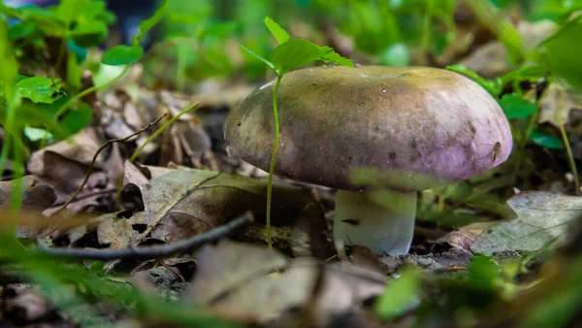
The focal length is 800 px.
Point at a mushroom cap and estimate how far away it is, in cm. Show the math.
Location: (371, 126)
Edges: (226, 124), (509, 128)
Size in the image = √((509 - 226)² + (128 - 124)²) = 283 px
Physical size ≈ 9.0 cm
Depth = focal length · physical size / size in the image = 800 · 9.0 / 283 = 25.4 cm
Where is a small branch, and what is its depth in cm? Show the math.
Location: (153, 249)
Edges: (45, 251), (252, 218)
Size in the image = √((252 - 45)² + (251 - 218)²) = 210 px
Physical size ≈ 5.4 cm
Depth = focal length · physical size / size in the image = 800 · 5.4 / 210 = 20.6 cm
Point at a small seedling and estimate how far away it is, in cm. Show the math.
Location: (286, 65)
Edges: (269, 247), (298, 40)
Size in the image = √((298 - 269)² + (247 - 40)²) = 209 px
Physical size ≈ 6.1 cm
Depth = focal length · physical size / size in the image = 800 · 6.1 / 209 = 23.3 cm
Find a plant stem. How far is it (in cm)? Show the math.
Location: (273, 156)
Edges: (269, 247), (278, 73)
Size in the image = √((278 - 269)² + (247 - 73)²) = 174 px
Physical size ≈ 5.4 cm
Depth = focal length · physical size / size in the image = 800 · 5.4 / 174 = 24.8 cm
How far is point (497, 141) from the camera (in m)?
0.26
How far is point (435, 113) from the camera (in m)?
0.25
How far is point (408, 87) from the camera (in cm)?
26.2
